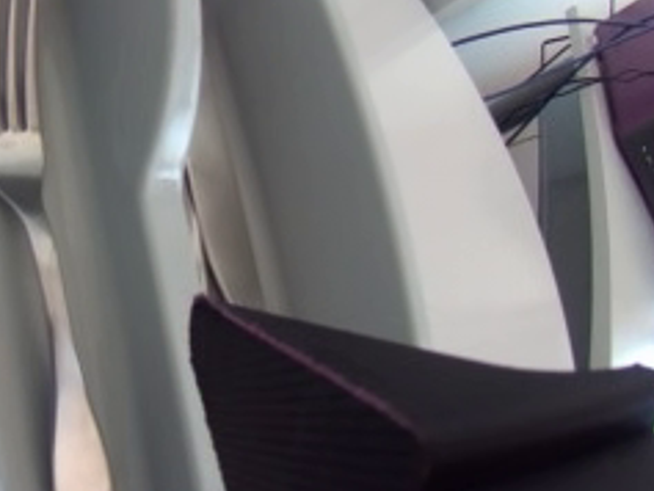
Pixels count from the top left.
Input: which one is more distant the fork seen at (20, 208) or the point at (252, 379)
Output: The fork seen at (20, 208).
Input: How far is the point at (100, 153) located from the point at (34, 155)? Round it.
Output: 2 cm.
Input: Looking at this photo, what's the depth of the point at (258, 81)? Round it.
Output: 21 cm.
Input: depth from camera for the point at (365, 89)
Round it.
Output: 20 cm.
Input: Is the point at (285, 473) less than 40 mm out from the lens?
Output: No.
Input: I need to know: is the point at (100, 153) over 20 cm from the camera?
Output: No.
